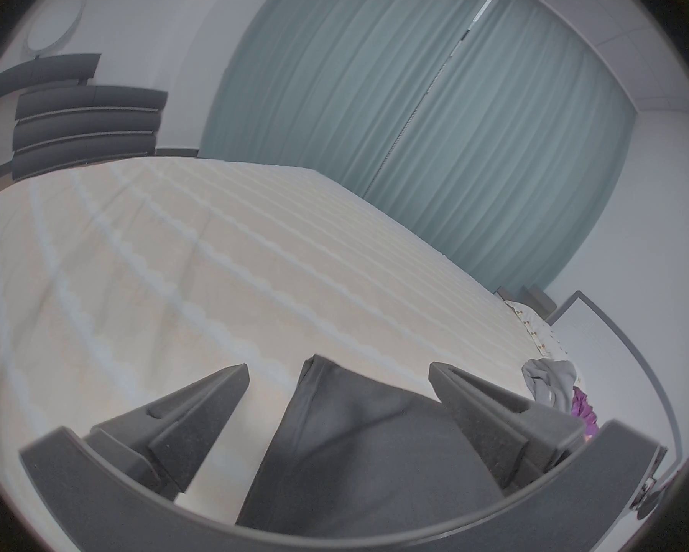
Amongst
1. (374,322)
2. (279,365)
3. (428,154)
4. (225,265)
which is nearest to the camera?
(279,365)

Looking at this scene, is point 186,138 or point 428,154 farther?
point 186,138

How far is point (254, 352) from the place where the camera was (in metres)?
0.15

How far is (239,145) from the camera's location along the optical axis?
1.36 m

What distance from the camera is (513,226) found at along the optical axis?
114.6cm

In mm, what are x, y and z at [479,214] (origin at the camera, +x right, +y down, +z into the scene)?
(942, -424, 1185)

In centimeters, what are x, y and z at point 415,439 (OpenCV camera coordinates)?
(6.5, 14.7, 14.3)

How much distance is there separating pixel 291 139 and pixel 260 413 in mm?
1622

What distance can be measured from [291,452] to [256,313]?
120 mm

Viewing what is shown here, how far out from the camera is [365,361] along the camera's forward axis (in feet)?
0.66

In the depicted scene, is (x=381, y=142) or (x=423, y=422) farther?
(x=381, y=142)

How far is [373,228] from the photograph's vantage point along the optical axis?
0.66m

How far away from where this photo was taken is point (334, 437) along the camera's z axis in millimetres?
120

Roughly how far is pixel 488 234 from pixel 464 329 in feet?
3.92

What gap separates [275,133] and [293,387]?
1.69 metres

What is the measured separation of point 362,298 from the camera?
288 millimetres

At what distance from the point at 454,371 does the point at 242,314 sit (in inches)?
6.63

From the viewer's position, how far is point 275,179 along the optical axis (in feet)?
1.81

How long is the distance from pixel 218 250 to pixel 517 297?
6.578 ft

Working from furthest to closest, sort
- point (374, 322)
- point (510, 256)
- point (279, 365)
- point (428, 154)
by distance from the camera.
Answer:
1. point (510, 256)
2. point (428, 154)
3. point (374, 322)
4. point (279, 365)

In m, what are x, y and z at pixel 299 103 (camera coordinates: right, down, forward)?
(-0.320, -1.241, 1.123)

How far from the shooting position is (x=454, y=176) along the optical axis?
1.13 meters

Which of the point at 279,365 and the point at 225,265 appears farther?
the point at 225,265
